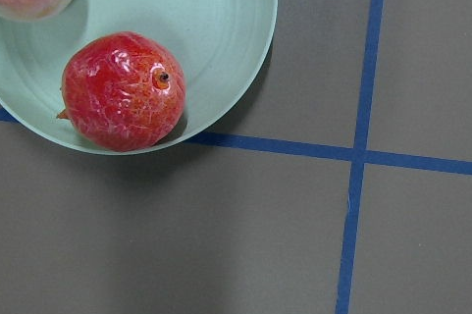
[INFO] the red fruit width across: 8 cm.
